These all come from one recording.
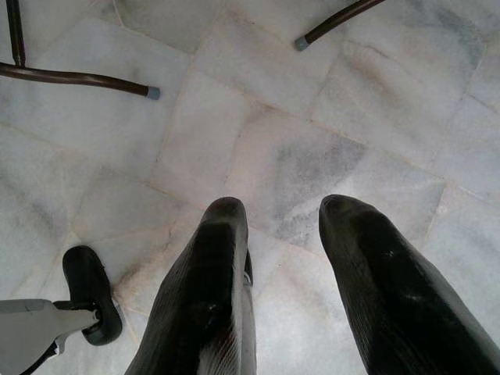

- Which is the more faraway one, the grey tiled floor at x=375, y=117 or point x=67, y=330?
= grey tiled floor at x=375, y=117
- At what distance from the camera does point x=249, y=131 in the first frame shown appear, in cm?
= 65.8
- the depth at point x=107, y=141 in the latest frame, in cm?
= 65.5
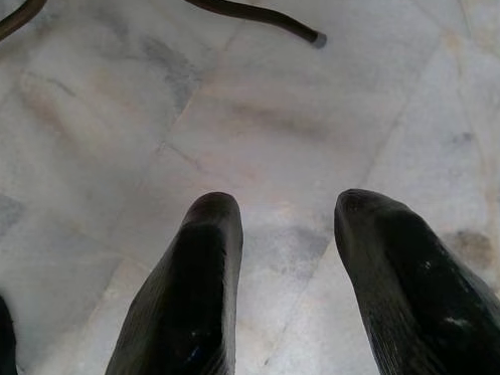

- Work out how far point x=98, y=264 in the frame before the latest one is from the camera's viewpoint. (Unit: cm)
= 61.9
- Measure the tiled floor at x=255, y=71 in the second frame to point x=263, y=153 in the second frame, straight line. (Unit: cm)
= 15.4
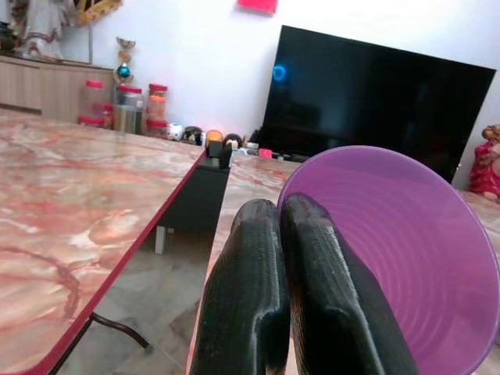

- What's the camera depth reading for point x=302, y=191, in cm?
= 11.9
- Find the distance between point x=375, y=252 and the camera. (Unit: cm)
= 13.7
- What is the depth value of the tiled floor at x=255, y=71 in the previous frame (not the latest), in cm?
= 71.8
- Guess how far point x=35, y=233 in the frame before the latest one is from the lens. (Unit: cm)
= 64.7
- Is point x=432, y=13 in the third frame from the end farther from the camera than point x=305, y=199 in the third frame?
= yep
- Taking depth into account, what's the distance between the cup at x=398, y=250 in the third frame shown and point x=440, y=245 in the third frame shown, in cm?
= 1.7
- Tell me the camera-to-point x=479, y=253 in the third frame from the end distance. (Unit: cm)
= 64.7
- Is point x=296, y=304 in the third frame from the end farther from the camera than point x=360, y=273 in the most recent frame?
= yep
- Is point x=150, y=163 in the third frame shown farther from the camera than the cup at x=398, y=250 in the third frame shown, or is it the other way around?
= point x=150, y=163 in the third frame shown
